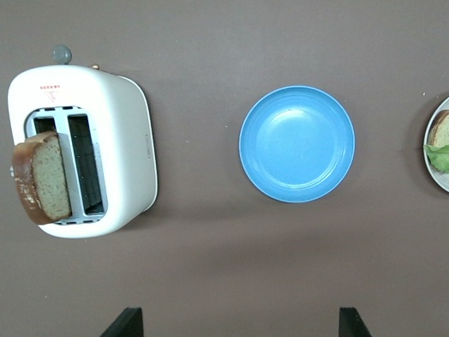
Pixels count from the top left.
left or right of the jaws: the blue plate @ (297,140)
right
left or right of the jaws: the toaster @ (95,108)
left
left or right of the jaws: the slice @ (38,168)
left
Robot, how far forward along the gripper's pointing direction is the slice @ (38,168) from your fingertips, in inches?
8.5
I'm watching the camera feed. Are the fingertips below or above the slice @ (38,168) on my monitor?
below
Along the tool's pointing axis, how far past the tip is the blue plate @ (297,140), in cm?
42.9
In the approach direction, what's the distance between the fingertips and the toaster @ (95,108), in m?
0.259
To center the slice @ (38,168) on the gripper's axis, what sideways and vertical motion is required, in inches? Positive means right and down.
(-9.6, -2.6)
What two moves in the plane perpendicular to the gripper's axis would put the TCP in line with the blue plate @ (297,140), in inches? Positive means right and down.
(2.7, -4.3)
